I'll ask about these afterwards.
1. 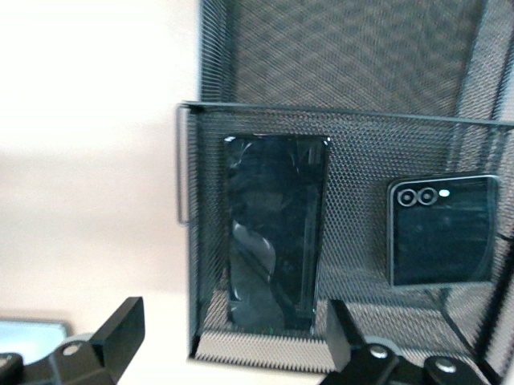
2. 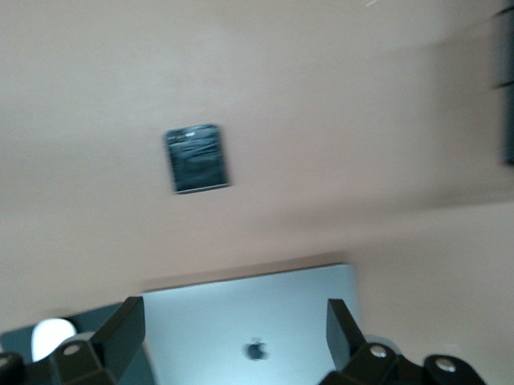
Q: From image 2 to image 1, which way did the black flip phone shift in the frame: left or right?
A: right
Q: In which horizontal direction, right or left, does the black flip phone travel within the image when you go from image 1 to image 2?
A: left
